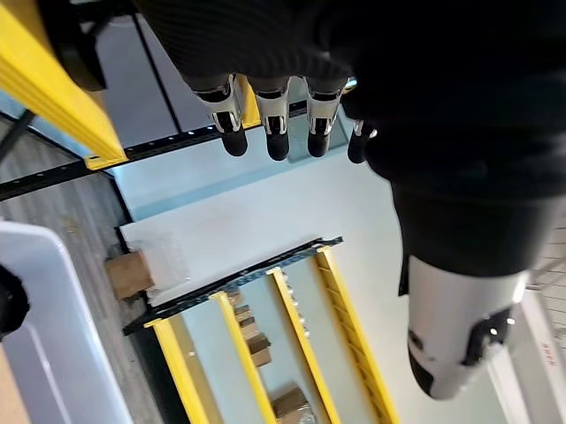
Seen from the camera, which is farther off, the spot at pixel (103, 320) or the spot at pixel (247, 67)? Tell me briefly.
Probably the spot at pixel (103, 320).
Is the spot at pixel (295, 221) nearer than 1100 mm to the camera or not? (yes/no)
no
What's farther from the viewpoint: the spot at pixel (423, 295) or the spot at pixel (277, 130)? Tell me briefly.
The spot at pixel (277, 130), I'd say.
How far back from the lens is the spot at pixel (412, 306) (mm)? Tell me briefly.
Roughly 97 mm from the viewpoint.
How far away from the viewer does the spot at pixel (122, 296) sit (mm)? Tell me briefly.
It's 1248 mm away.
